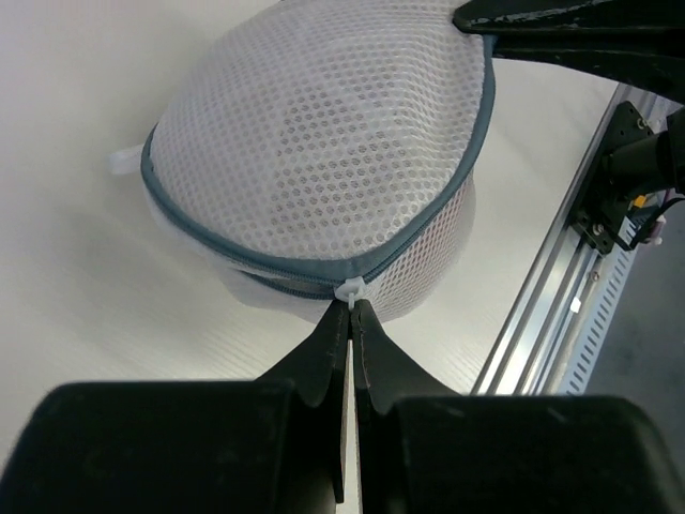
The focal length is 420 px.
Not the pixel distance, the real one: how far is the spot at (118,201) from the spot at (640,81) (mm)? 281 mm.
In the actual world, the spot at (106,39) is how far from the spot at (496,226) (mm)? 351 mm.
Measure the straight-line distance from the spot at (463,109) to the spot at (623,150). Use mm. 411 mm.
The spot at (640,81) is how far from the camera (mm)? 160 mm.
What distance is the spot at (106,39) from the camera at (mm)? 268 mm.
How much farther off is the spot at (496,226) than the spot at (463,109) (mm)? 250 mm.
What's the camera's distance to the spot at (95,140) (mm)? 261 mm.
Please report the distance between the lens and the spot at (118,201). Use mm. 264 mm.
